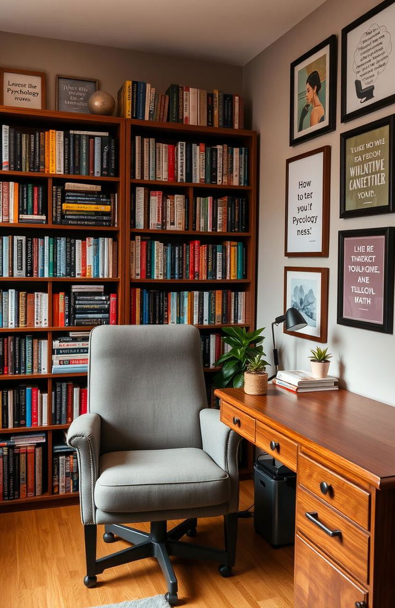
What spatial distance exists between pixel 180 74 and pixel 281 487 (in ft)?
8.20

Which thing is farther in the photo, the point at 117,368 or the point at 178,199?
the point at 178,199

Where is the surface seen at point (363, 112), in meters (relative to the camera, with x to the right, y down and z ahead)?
(0.71, -0.82, 2.37)

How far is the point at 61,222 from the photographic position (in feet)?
10.1

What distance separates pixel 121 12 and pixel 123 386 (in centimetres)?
190

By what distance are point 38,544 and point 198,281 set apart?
164 cm

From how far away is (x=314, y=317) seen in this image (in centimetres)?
277

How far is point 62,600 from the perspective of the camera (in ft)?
7.29

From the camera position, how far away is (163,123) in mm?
3131

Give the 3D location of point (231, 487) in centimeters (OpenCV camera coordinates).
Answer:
(14, 77, 231)

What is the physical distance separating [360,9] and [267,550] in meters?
2.50

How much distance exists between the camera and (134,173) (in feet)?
10.4

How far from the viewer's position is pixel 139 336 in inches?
106

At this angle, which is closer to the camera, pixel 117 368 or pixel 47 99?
pixel 117 368

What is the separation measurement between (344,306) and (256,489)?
104cm

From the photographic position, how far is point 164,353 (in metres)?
2.71

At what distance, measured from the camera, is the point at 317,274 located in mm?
2744

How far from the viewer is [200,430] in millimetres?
2688

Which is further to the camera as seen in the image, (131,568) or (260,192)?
(260,192)

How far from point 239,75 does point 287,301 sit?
1.59 metres

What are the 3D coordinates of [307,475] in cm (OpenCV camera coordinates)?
(35, 55, 177)
